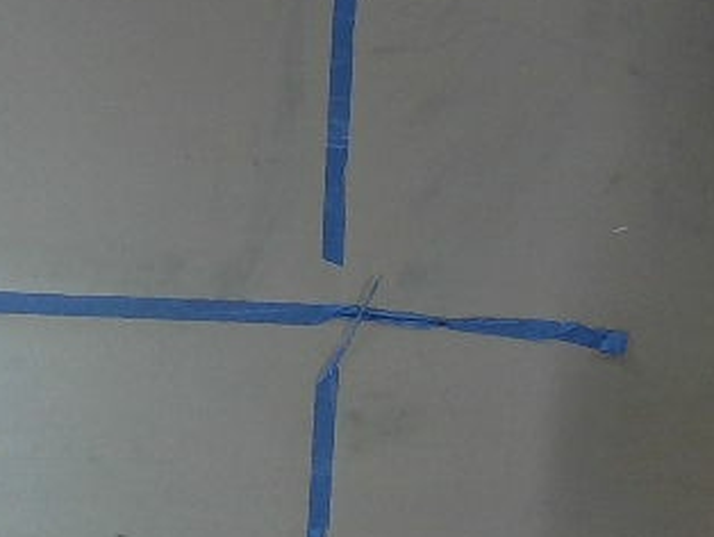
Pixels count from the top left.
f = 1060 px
Along the viewing direction, how far away is the surface at (x=114, y=76)?
[A] 46.4 cm [B] 23.7 cm
Answer: A
Please estimate how far the surface at (x=294, y=117) lies from the surface at (x=280, y=19).
[A] 9.2 cm [B] 4.3 cm [C] 41.6 cm [D] 19.6 cm
Answer: B
Estimate how far from the lens the surface at (x=178, y=299) is.
[A] 24.9 cm [B] 47.5 cm [C] 6.9 cm [D] 13.1 cm
Answer: B
Distance of the surface at (x=51, y=397) from the lens?
[A] 47.3 cm [B] 99.4 cm
Answer: A
